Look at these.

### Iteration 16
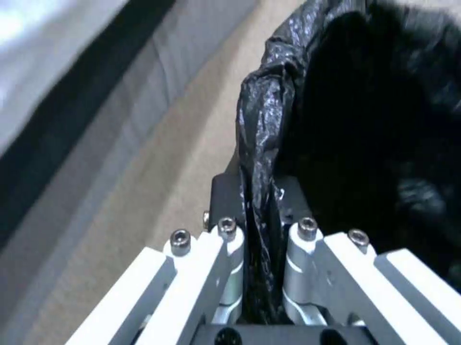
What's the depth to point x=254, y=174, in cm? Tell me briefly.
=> 10.5 cm or so.
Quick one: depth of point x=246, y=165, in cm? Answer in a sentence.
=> It's about 11.0 cm away.
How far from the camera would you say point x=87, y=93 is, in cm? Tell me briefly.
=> Close to 30.3 cm.

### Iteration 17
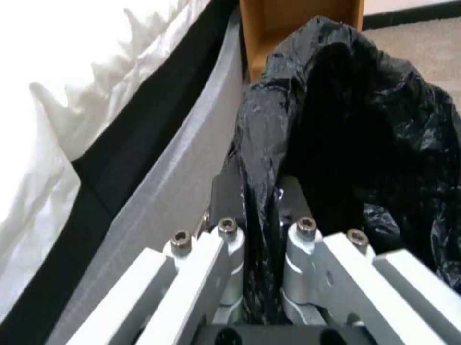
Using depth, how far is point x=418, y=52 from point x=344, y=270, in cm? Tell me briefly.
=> ~107.6 cm
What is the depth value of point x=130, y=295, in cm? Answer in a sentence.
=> It's roughly 6.9 cm from the lens.
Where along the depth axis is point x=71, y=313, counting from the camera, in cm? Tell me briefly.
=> About 36.2 cm.
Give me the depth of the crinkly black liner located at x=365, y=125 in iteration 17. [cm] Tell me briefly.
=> Depth: 19.5 cm.
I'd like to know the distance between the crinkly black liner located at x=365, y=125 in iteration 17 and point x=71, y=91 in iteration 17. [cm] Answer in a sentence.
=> That's roughly 32.2 cm.
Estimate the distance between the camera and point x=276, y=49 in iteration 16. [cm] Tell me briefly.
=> Estimated at 12.8 cm.
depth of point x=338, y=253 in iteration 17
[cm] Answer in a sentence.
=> Its depth is about 7.4 cm.
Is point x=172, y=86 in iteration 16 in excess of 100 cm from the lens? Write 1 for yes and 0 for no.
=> 0
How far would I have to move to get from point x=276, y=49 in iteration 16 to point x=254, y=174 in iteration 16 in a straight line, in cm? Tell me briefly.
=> Best guess: 5.8 cm.
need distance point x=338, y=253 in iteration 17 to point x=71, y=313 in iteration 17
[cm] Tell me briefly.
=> 42.7 cm or so.
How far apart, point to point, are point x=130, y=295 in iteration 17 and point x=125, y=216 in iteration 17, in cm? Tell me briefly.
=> Best guess: 41.8 cm.
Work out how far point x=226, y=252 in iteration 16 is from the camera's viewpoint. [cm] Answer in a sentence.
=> It's roughly 8.3 cm from the lens.
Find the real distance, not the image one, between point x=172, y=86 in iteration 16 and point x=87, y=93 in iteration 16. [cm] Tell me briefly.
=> Roughly 27.1 cm in a straight line.
